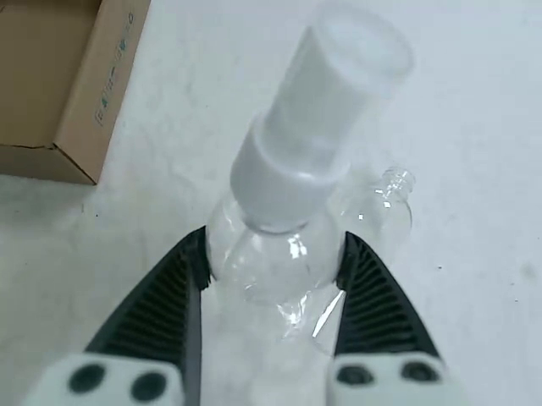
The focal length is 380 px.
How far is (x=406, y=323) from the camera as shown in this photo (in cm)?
9.1

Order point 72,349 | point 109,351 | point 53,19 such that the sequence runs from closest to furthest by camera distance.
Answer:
point 109,351 → point 72,349 → point 53,19

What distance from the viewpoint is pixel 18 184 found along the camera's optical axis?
219mm

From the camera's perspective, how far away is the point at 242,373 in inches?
7.80

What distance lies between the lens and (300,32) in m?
0.264

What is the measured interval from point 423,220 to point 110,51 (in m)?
0.206

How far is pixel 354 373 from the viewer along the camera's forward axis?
0.076m

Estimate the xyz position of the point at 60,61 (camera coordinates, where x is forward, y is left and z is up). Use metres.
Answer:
(0.243, 0.139, 0.090)

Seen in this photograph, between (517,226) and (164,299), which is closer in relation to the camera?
(164,299)

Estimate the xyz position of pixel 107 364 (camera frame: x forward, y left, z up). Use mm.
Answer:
(76, 34, -32)

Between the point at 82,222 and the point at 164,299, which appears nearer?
the point at 164,299

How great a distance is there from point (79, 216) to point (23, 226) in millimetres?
30

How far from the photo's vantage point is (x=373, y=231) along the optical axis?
0.227 meters

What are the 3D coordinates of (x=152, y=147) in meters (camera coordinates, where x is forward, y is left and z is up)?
(0.231, 0.077, 0.034)

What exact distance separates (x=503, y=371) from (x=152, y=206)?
0.215m

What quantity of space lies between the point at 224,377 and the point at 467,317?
0.136m

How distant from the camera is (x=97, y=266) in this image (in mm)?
209

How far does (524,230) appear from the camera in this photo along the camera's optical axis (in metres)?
0.232

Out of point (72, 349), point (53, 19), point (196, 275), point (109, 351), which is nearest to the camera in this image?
point (109, 351)

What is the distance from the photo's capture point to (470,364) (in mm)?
207

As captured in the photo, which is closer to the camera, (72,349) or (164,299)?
(164,299)

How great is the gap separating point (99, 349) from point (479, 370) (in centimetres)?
20.2
